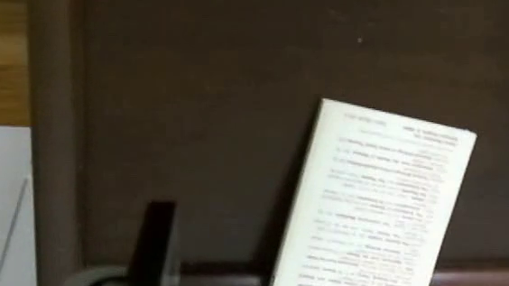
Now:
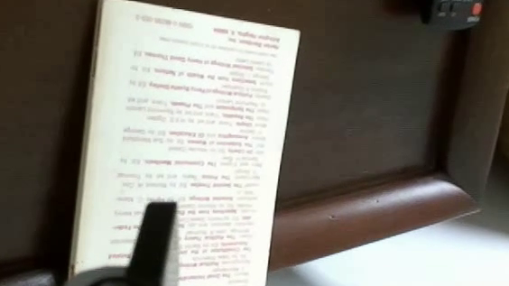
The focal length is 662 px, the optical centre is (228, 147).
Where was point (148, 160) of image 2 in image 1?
[338, 213]
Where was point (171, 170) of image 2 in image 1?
[354, 223]
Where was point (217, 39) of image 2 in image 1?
[405, 134]
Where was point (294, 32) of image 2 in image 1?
[472, 135]
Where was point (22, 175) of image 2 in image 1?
[252, 208]
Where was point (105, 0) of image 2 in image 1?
[325, 101]
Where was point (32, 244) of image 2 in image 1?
[251, 256]
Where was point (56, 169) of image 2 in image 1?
[275, 208]
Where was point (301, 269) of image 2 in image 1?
out of view
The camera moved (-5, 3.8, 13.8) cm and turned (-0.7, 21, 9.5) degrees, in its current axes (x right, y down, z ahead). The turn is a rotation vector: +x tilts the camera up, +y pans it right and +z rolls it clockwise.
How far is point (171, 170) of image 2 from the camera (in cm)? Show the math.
Same point in image 1: (354, 223)
Lens distortion: small
Without the rotation = (354, 223) rotated by (0.7, -21, -9.5) degrees = (120, 213)
Parallax in x = 120 − 171 = -51 px
Pixels from centre = 120 − 228 = -108 px
Depth = (focal length × move right − pixels from centre × move ahead) ÷ parallax = (662 × (-5) − (-108) × 13.8) ÷ (-51) = (-3310 − (-1490.4)) ÷ (-51) = -1819.6 ÷ (-51) = 35.7 cm
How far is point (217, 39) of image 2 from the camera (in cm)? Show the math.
Same point in image 1: (405, 134)
Lens distortion: small
Without the rotation = (405, 134) rotated by (0.7, -21, -9.5) degrees = (154, 118)
Parallax in y = 118 − 39 = 79 px
Pixels from centre = 118 − 147 = -29 px
Depth = (focal length × move down − pixels from centre × move ahead) ÷ parallax = (662 × 3.8 − (-29) × 13.8) ÷ 79 = (2515.6 − (-400.2)) ÷ 79 = 2915.8 ÷ 79 = 36.9 cm
